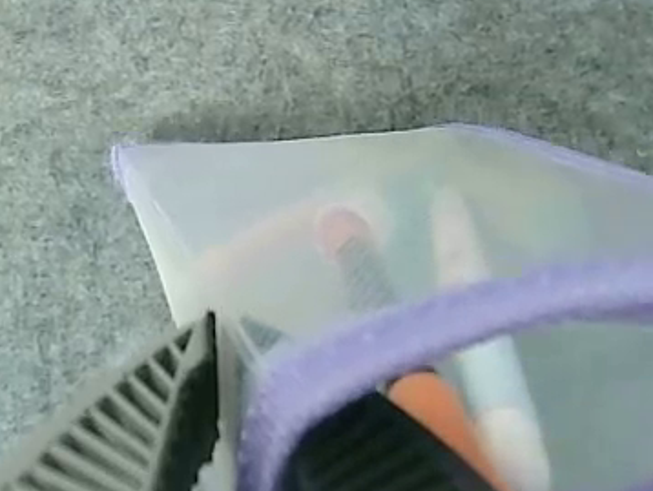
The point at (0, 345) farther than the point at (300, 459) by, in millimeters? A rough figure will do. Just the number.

200

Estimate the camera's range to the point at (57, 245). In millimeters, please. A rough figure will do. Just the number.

308

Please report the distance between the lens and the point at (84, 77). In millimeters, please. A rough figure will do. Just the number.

315

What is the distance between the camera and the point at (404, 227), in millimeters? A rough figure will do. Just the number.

282

